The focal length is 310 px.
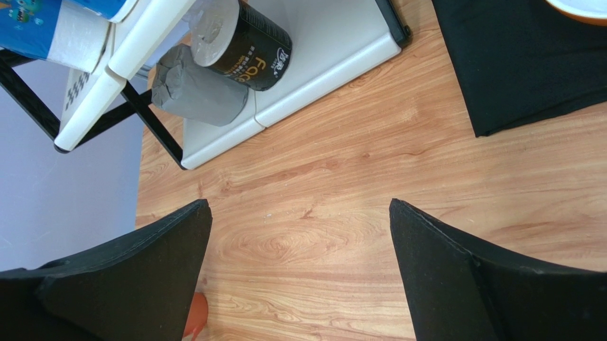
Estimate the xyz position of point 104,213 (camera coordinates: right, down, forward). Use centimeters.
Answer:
(-50.7, 11.5, 78.8)

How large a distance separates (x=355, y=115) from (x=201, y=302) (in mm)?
402

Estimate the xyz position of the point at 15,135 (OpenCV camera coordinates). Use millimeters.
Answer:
(-658, -80, 702)

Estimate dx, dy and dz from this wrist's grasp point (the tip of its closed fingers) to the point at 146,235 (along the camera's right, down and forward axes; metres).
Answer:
(-0.048, 0.004, -0.053)

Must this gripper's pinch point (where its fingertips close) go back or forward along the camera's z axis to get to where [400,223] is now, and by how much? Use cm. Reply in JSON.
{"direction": "back", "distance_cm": 2.0}

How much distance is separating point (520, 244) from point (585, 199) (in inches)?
2.17

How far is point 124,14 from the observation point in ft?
0.990

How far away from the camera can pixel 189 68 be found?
1.390ft

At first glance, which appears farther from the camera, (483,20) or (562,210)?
(483,20)

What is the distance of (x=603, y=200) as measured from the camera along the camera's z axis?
0.719 ft

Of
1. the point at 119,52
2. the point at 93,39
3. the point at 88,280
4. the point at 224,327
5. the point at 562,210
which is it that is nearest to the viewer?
the point at 88,280

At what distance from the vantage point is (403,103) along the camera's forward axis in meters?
0.338

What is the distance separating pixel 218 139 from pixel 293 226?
8.57 inches

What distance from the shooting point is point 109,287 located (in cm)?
7.2

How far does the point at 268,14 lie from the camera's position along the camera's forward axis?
0.494m

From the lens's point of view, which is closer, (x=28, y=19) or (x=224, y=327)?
(x=28, y=19)

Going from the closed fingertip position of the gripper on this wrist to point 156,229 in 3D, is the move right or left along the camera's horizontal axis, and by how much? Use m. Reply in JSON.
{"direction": "left", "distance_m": 0.047}

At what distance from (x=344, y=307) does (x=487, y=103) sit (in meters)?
0.257

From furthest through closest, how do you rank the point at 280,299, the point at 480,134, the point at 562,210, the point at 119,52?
1. the point at 280,299
2. the point at 119,52
3. the point at 480,134
4. the point at 562,210

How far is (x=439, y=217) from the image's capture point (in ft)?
0.961

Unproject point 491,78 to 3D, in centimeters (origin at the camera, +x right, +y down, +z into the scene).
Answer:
(17.1, -8.1, 27.0)

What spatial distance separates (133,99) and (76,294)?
59.0 centimetres

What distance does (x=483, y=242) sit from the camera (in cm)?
8.8

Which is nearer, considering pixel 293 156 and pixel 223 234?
pixel 293 156

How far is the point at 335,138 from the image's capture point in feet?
1.294

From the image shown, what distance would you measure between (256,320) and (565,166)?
402 mm

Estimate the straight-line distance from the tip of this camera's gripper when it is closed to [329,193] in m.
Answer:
0.242
